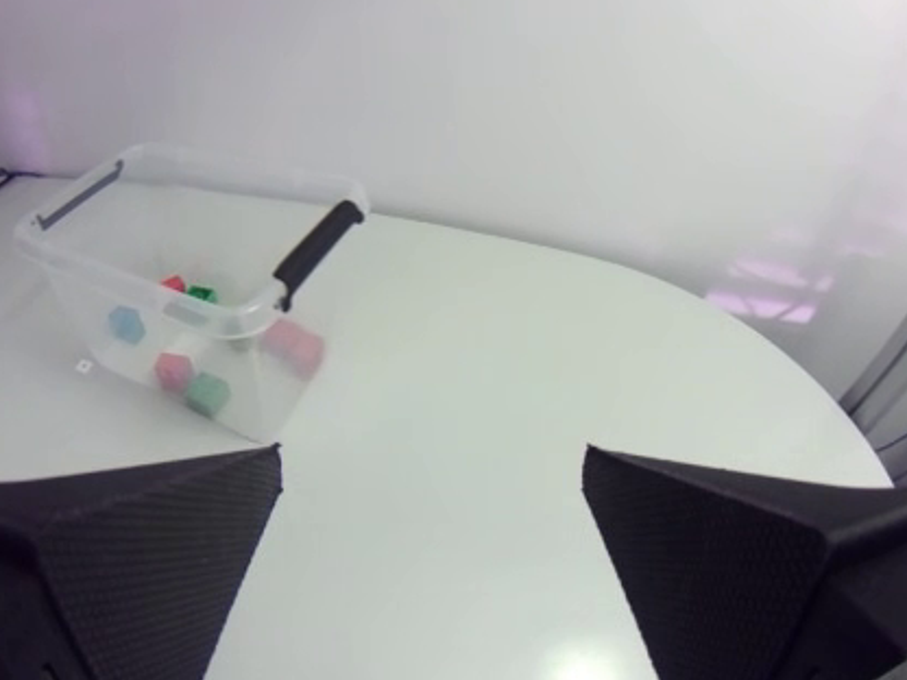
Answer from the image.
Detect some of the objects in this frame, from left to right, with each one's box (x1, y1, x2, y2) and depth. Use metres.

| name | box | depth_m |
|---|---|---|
| clear plastic bin | [15, 146, 368, 442] | 0.468 |
| blue block | [109, 305, 146, 344] | 0.348 |
| red block | [155, 353, 194, 392] | 0.373 |
| green block | [185, 373, 231, 418] | 0.375 |
| red block | [262, 320, 325, 379] | 0.423 |

